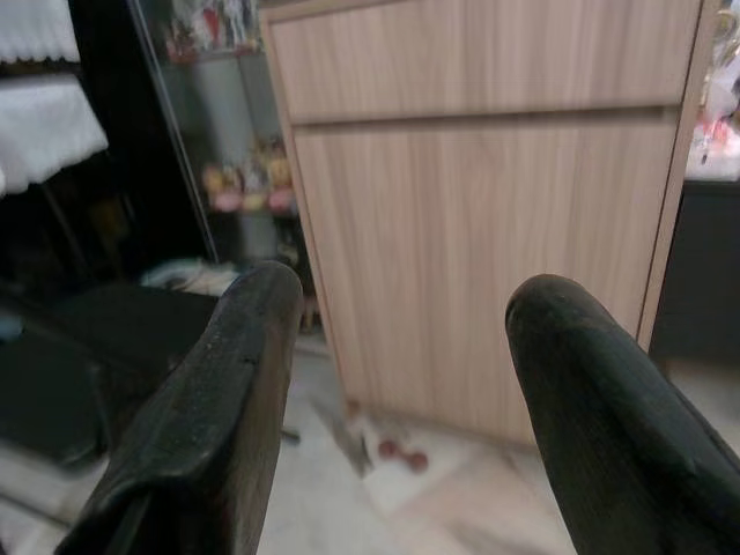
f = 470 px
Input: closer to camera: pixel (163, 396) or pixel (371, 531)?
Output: Pixel (163, 396).
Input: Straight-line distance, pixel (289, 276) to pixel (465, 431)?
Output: 937 mm.
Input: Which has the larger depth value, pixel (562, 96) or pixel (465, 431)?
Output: Pixel (465, 431).
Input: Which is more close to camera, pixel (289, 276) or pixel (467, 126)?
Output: Pixel (289, 276).
